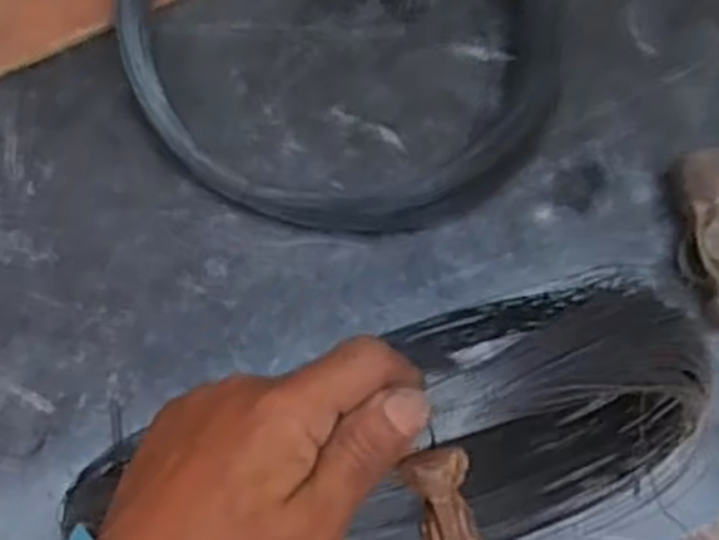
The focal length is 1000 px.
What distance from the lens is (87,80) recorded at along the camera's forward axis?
2.209ft

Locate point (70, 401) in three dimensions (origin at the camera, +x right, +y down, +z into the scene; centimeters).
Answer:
(-18.0, 8.2, 60.3)

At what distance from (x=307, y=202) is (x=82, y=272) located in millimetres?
152

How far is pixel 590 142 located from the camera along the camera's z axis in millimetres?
698

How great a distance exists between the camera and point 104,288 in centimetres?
63.0

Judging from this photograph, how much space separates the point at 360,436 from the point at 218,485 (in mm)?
50

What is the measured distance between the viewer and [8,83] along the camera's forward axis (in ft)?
2.185

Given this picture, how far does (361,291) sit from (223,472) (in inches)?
13.66

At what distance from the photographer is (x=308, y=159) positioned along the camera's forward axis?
0.673 m

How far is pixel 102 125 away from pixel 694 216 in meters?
0.385

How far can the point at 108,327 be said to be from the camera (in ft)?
2.045

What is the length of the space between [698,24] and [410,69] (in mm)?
202

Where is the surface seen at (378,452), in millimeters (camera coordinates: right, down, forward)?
(6, 60, 328)

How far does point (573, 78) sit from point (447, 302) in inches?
7.21

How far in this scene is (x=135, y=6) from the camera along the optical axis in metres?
0.648

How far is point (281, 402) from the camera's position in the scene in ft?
1.044

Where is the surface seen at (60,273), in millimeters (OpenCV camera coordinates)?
(-194, 2, 629)

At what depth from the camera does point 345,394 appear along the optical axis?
13.03 inches
